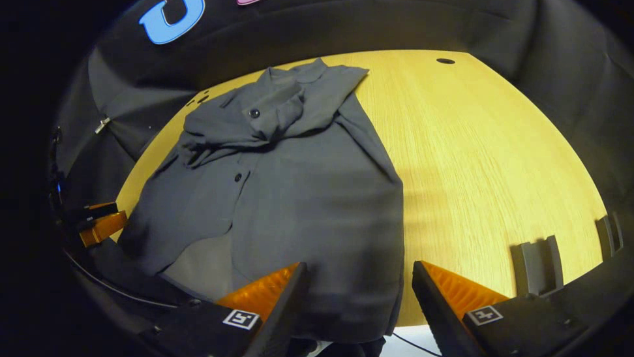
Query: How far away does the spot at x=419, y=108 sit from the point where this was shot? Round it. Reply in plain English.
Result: About 0.31 metres from the camera.
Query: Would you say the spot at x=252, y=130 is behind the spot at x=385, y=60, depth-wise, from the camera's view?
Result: Nope
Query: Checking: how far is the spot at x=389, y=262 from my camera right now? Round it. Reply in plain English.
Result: Around 0.17 metres.
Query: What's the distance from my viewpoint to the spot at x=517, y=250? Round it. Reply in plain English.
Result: The spot at x=517, y=250 sits about 0.12 metres away.
